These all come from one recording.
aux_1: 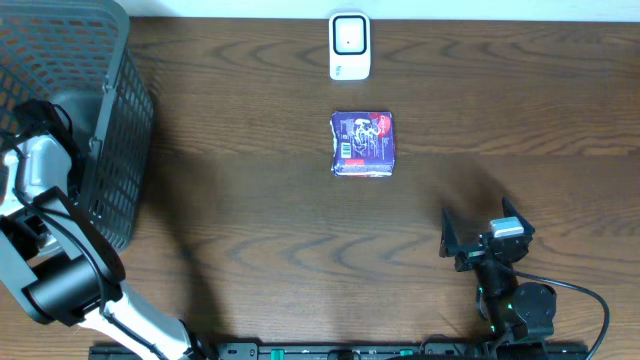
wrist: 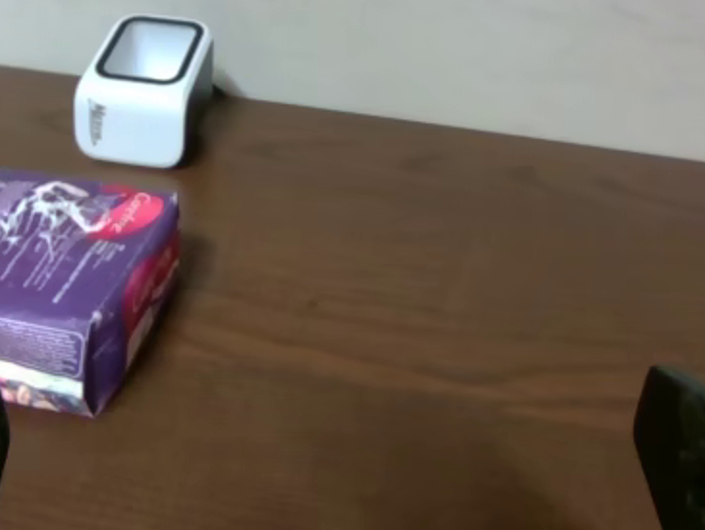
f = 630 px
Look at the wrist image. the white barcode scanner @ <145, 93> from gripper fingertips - 40 cm
